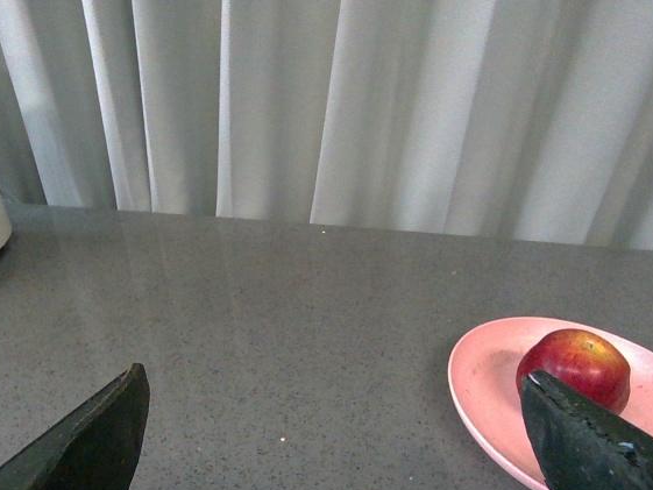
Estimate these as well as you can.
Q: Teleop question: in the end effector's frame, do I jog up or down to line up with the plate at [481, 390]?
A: Down.
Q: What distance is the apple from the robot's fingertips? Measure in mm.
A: 347 millimeters.
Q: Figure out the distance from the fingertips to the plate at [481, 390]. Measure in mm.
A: 376 millimeters.
